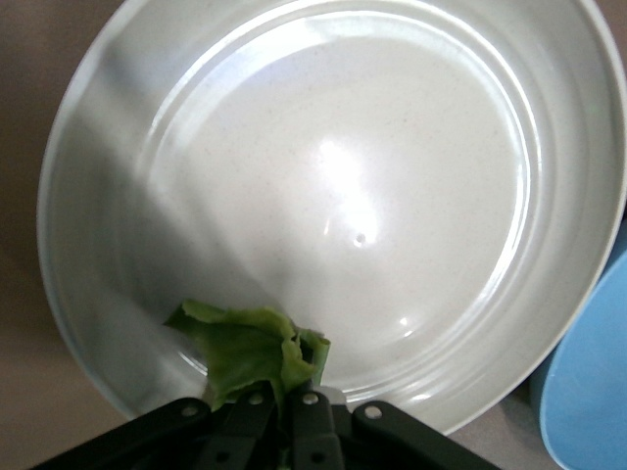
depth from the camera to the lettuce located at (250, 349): 13.4 cm
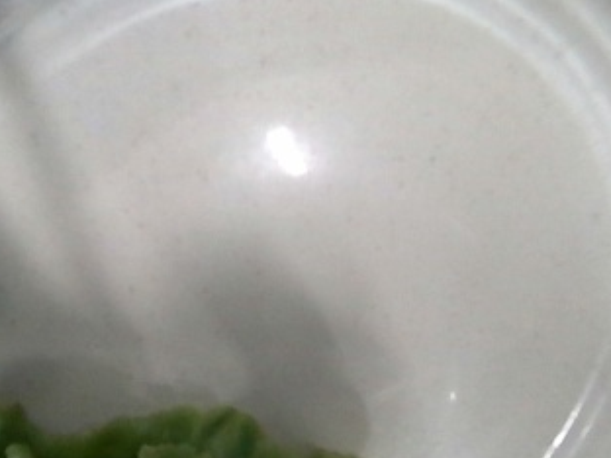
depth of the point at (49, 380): 13.4 cm
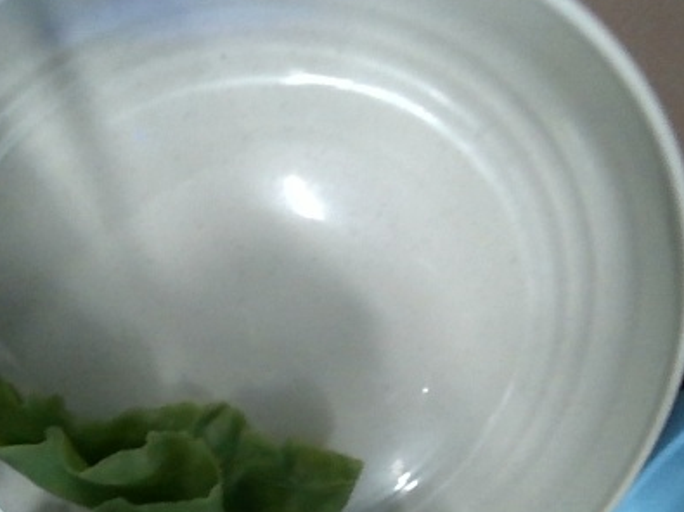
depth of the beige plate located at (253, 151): 14.5 cm
